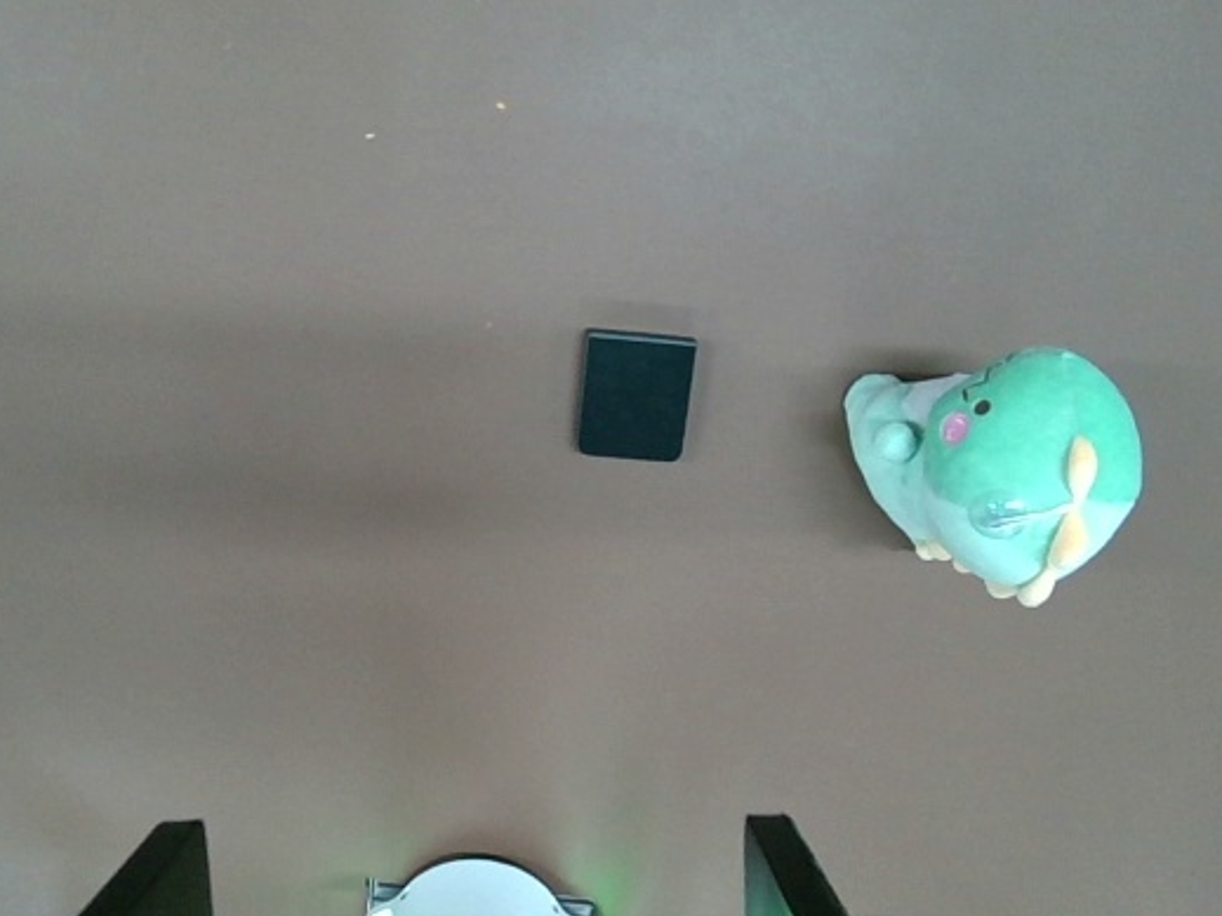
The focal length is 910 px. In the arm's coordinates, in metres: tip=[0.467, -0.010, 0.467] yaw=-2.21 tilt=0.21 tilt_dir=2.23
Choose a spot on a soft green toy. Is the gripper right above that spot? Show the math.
Soft green toy: at (1006, 469)
Spot straight below the gripper: (553, 373)
Offset right in the picture ~ 0.231 m
Offset up in the picture ~ -0.019 m
Picture right, in the arm's axes = (cos(yaw), sin(yaw)) = (cos(-2.21), sin(-2.21)) = (-0.597, -0.803)
Picture up, in the arm's axes = (-sin(yaw), cos(yaw)) = (0.803, -0.597)
Move = offset right * picture right + offset up * picture up = 0.231 * (-0.597, -0.803) + (-0.019) * (0.803, -0.597) = (-0.153, -0.174) m
New position = tip + move = (0.467, -0.010) + (-0.153, -0.174) = (0.314, -0.184) m
Length of the move = sqrt((-0.153)**2 + (-0.174)**2) = 0.232 m
Lined up (within 0.02 m)? 0.232 >= 0.02, so no
